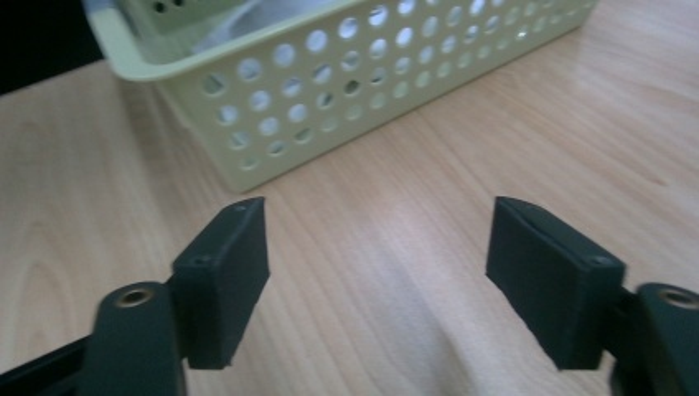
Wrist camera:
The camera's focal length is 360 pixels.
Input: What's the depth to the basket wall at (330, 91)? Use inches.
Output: 6.6 inches
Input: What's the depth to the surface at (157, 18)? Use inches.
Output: 11.0 inches
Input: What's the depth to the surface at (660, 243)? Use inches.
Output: 6.1 inches
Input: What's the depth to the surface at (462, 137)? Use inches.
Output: 7.9 inches
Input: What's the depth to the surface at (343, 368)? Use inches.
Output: 5.4 inches
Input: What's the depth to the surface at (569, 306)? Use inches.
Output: 2.7 inches
